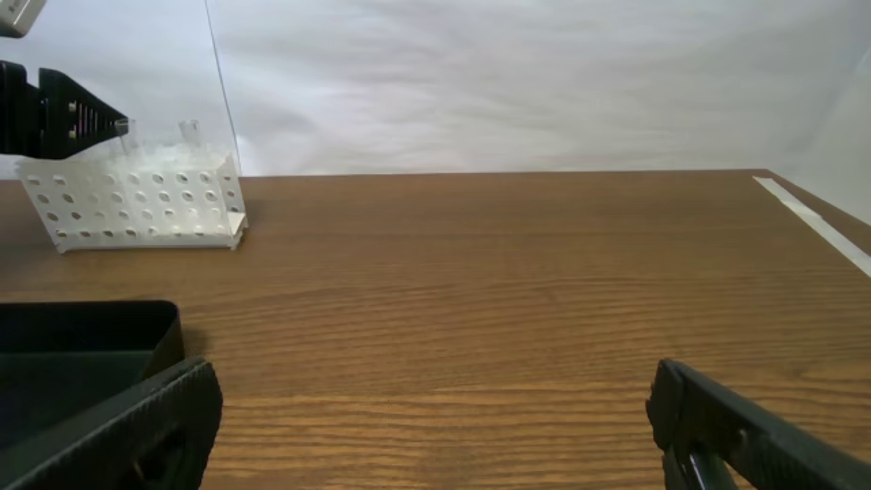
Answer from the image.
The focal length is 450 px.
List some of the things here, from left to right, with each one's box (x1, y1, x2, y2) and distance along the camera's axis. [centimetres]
1. black plastic bin: [0, 301, 184, 451]; 32.6 cm
2. white test tube rack: [16, 121, 248, 253]; 43.3 cm

